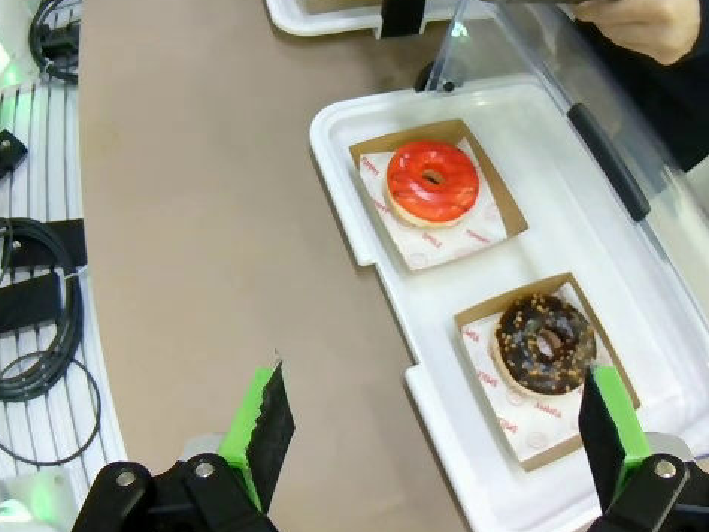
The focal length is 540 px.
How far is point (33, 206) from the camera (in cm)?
58.4
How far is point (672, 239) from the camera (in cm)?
55.5
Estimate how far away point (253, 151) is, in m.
0.523
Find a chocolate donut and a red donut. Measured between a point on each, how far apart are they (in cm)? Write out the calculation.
Chocolate donut: at (544, 344), depth ~ 45.0 cm
Red donut: at (430, 175), depth ~ 51.0 cm
Gap in the image plane ~ 17.8 cm
Depth gap = 51.0 - 45.0 = 6.0 cm
Total distance = sqrt(gap in the image plane**2 + depth gap**2) = sqrt(17.8**2 + 6.0**2) = 18.8 cm
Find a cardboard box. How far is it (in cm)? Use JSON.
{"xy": [327, 3], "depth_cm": 61.4}
